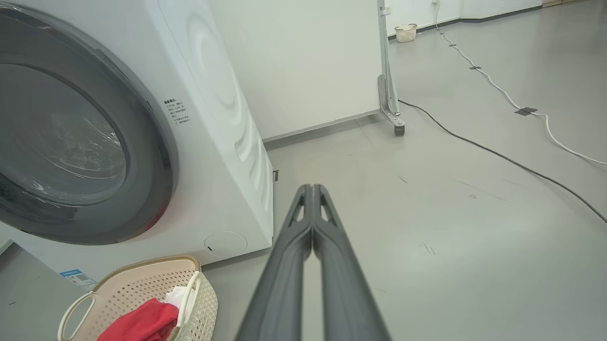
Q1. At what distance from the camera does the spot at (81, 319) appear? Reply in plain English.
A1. That's 491mm.

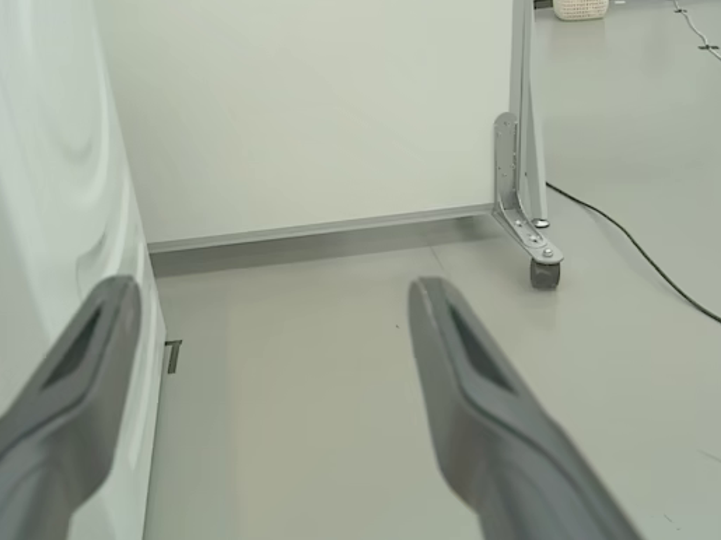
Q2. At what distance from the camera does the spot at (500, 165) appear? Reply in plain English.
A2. That's 1105mm.

